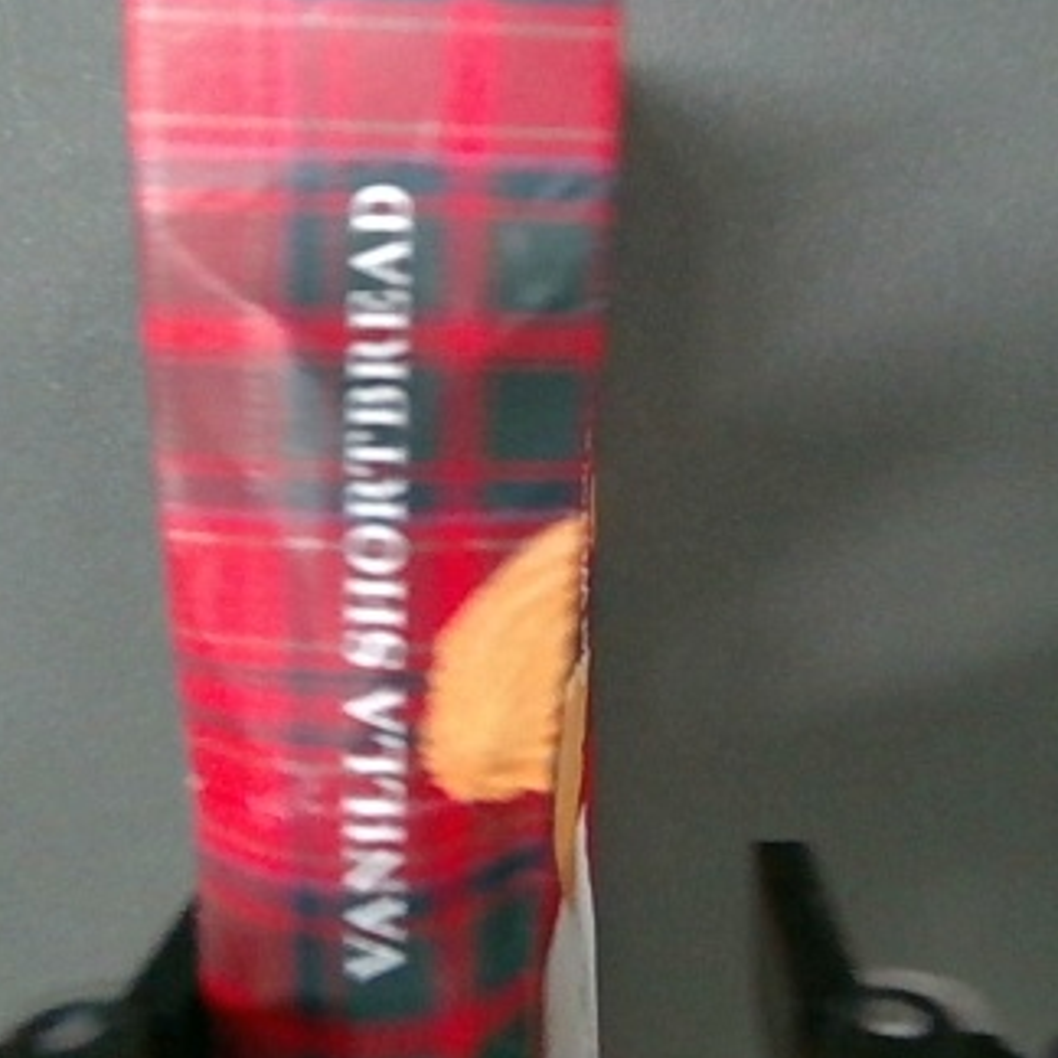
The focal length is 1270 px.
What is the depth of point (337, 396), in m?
0.11
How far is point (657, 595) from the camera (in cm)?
21.5
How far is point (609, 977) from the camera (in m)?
0.23
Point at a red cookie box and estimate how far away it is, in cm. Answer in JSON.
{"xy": [380, 563], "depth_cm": 10.9}
